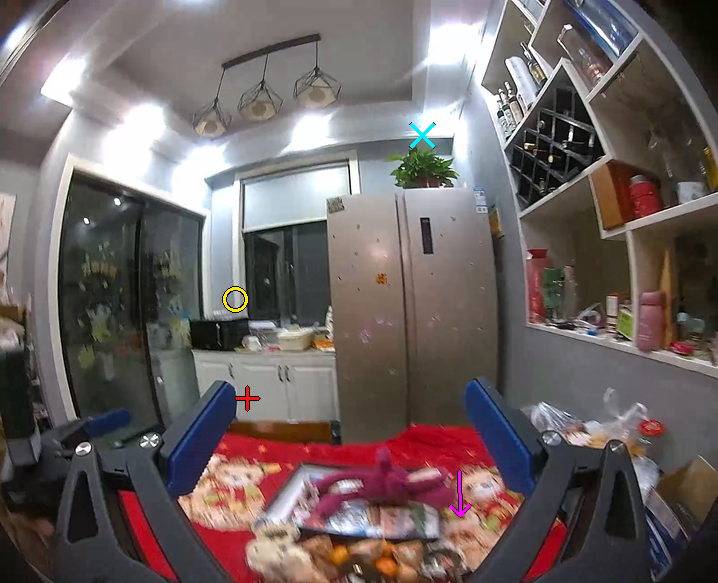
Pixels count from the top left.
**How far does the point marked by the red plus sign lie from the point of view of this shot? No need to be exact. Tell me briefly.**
7 ft or so.

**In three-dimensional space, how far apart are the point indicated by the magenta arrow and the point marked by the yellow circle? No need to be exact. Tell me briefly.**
Roughly 8 ft in a straight line.

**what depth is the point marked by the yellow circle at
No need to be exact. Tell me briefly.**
About 8 ft.

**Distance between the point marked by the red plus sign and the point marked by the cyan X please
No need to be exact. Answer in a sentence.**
The distance is about 9 ft.

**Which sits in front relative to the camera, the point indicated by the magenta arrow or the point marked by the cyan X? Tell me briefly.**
Closer: the point indicated by the magenta arrow

